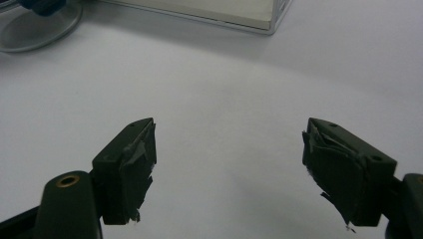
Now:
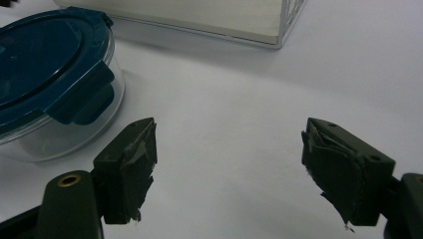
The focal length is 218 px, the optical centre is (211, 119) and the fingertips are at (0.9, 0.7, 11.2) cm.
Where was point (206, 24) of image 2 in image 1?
[196, 8]
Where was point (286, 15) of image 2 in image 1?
[279, 0]
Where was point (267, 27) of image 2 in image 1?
[260, 12]
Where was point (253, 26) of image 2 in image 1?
[246, 11]
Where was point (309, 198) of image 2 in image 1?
[308, 191]
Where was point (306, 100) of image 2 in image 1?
[301, 87]
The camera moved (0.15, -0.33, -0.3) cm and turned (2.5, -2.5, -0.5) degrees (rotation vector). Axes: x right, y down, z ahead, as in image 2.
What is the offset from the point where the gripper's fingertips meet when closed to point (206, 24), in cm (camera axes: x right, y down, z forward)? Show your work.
Same point in image 1: (196, 8)
Lens distortion: small
Without the rotation = (196, 8) rotated by (-2.5, 2.5, 0.5) degrees = (207, 20)
Parallax in y = 20 - 24 = -4 px, too small to triangulate
Estimated depth ~ 25.3 cm
Right of the camera = (x - centre x) * depth / focal length = (206 - 211) * 25.3 / 218 = -0.6 cm
Down from the camera = (y - centre y) * depth / focal length = (24 - 119) * 25.3 / 218 = -11.0 cm
Offset = (right, down, depth) - fingertips = (-0.6, -11.0, 25.3) - (0.9, 0.7, 11.2) = (-1.5, -11.7, 14.1) cm
If I closed now, would that point be between the fingertips? no
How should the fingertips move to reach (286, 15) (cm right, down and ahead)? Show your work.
Same point in image 1: (279, 0)
Lens distortion: small
Without the rotation = (279, 0) rotated by (-2.5, 2.5, 0.5) degrees = (289, 11)
Parallax in y = 11 - 15 = -4 px, too small to triangulate
Estimated depth ~ 21.4 cm
Right of the camera ~ 7.5 cm
Down from the camera ~ -10.3 cm
Offset = (right, down, depth) - fingertips = (7.5, -10.3, 21.4) - (0.9, 0.7, 11.2) = (6.6, -11.0, 10.2) cm
If I closed now, would that point be between the fingertips? no
